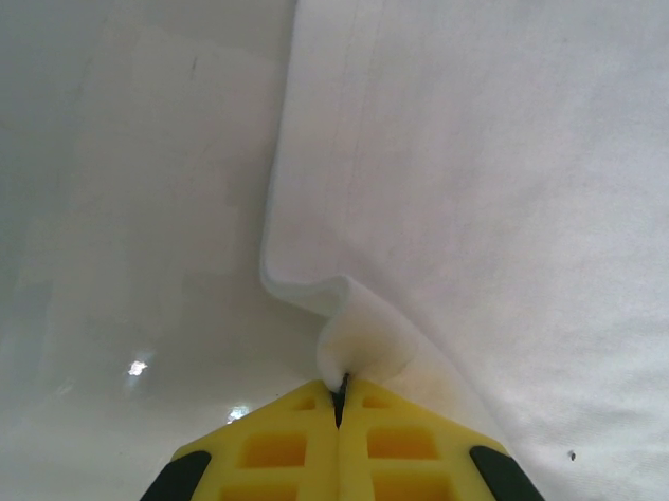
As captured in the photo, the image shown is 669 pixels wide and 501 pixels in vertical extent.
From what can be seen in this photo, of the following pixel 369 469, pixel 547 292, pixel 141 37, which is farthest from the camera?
pixel 547 292

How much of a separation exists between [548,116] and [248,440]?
10.2 centimetres

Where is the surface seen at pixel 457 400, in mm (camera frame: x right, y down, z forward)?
(33, 40, 112)

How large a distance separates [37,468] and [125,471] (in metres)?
0.021

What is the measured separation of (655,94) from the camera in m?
0.108

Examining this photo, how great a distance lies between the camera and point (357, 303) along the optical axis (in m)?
0.101

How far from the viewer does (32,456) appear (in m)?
0.104

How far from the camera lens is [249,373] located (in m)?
0.107

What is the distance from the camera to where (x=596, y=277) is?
11.4 cm

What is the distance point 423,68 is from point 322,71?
0.081 ft

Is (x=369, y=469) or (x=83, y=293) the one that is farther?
(x=83, y=293)

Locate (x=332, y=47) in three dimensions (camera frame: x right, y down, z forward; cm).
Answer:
(0.0, -4.8, 9.8)

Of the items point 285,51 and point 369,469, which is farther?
point 285,51

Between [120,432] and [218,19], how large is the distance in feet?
0.341

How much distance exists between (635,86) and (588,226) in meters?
0.038

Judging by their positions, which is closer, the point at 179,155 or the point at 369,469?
the point at 369,469

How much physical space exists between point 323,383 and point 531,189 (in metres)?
0.072

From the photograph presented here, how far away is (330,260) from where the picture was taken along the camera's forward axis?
105 mm

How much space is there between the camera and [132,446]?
0.348 feet

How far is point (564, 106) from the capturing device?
0.348 feet

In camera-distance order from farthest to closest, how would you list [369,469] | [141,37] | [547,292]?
[547,292] > [141,37] > [369,469]

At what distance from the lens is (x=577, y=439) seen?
121mm

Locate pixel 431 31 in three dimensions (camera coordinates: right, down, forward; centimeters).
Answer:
(2.3, -5.3, 10.0)
